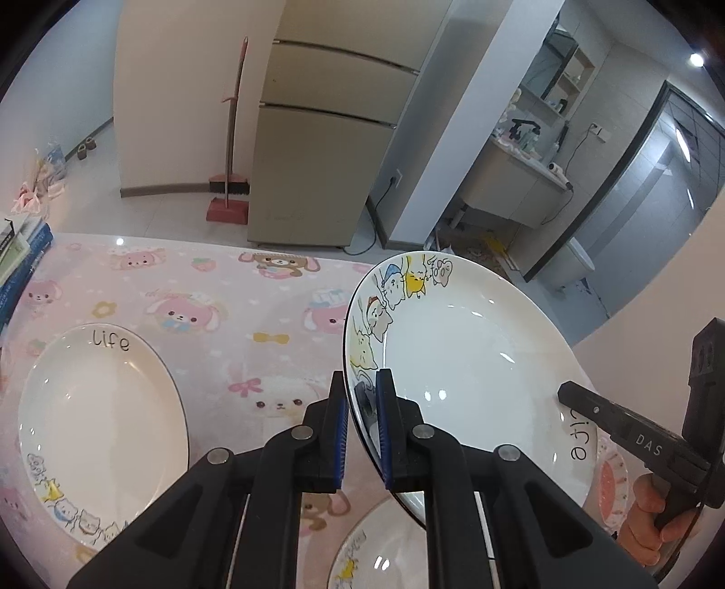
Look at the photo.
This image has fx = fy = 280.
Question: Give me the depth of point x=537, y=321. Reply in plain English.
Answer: 0.204 metres from the camera.

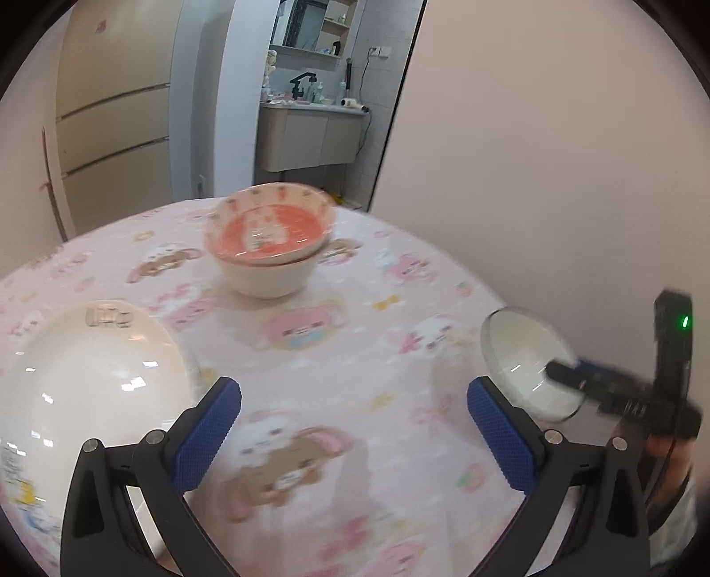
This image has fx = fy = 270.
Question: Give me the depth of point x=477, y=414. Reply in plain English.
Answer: 0.097 metres from the camera.

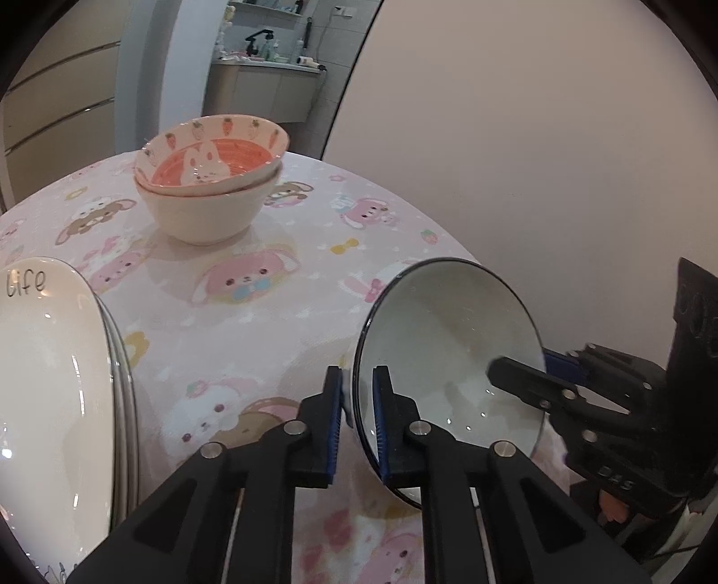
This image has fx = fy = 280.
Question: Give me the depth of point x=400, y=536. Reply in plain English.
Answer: 0.108 metres from the camera.

